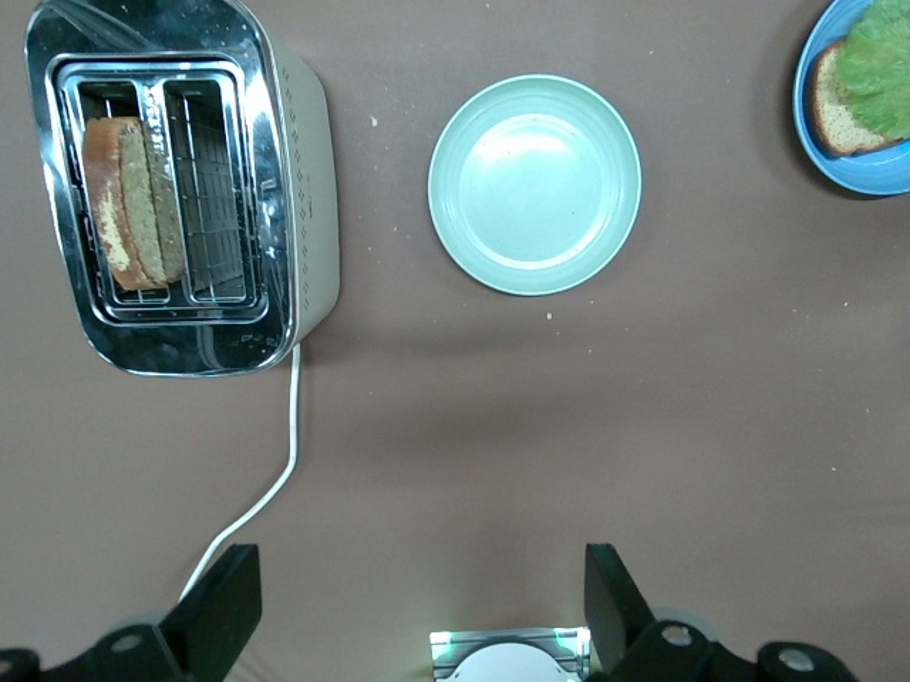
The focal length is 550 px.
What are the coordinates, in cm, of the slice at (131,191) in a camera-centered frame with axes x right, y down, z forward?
-19.2, -9.2, 32.0

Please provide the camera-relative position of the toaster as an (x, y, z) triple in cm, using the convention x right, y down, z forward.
-14.2, -14.8, 34.2

